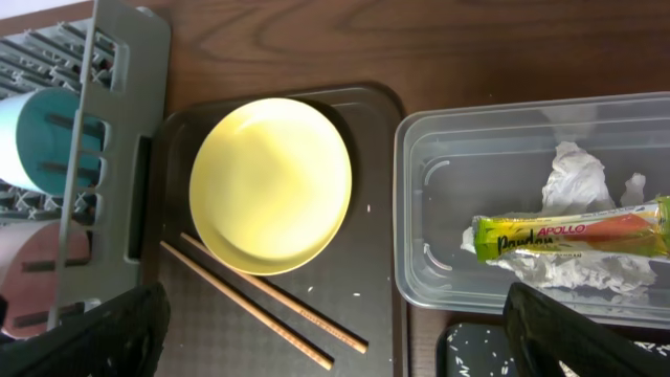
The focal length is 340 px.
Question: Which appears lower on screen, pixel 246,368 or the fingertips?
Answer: In the photo, pixel 246,368 appears lower than the fingertips.

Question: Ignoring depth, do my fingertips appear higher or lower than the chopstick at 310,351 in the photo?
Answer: The fingertips are higher in the photo.

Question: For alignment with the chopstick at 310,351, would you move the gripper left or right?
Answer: Left.

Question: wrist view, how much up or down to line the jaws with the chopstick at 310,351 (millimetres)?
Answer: Around 214 millimetres down, I think.

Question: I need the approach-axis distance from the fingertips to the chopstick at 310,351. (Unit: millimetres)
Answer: Roughly 164 millimetres.

